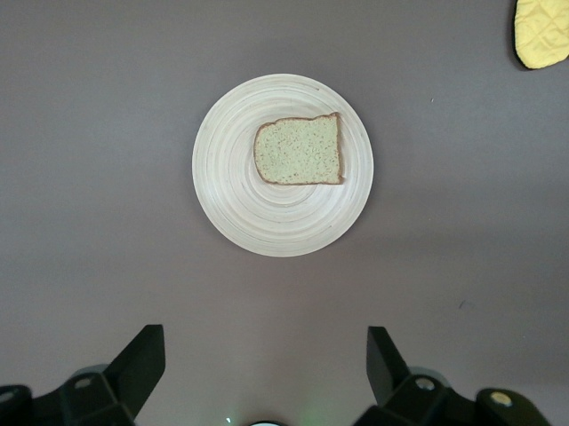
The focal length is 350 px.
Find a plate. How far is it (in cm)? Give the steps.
Position in the image: (277, 221)
Opposite edges: (282, 74), (282, 256)
Apparent size = 256 − 74 = 182 px
Actual size ≈ 30.4 cm
Distance = focal length × actual size ÷ apparent size = 350 × 30.4 ÷ 182 = 58.5 cm
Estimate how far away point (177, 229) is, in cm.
63.6
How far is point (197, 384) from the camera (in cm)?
69.1
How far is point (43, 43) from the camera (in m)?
0.583
